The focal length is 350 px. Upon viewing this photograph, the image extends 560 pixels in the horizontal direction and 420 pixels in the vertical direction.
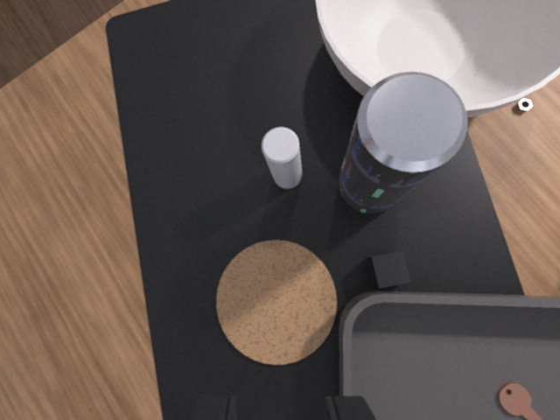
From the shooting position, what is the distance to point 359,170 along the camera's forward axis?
209 mm

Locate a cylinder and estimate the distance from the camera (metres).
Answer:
(283, 157), 0.235 metres

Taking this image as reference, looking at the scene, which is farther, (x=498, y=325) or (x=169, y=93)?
(x=169, y=93)

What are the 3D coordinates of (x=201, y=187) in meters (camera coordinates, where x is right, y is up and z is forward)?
(-0.071, 0.020, 0.317)

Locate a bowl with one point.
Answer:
(458, 43)

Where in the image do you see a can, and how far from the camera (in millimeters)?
(400,139), 171 millimeters

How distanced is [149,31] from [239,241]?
23.1 cm

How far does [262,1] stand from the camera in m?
0.344

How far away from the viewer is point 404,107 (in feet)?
0.569

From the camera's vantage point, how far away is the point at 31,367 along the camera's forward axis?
30.3cm

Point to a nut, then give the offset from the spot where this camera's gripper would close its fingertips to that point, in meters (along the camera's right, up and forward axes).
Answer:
(521,108), offset (0.203, 0.136, 0.212)

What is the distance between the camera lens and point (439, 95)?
0.173m

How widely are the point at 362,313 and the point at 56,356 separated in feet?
0.868

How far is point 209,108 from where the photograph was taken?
32.9 cm

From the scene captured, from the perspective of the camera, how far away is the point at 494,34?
0.994ft

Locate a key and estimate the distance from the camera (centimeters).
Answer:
[516, 401], 26.1 centimeters

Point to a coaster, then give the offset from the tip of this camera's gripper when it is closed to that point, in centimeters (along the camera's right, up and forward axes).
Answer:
(276,302), offset (-0.3, -2.6, 20.3)

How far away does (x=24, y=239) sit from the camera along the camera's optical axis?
1.064 feet

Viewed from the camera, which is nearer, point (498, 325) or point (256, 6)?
point (498, 325)

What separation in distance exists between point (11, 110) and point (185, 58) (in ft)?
0.602

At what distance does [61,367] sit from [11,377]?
0.152 feet

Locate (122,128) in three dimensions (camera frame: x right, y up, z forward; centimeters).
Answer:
(-15.0, 7.8, 33.4)
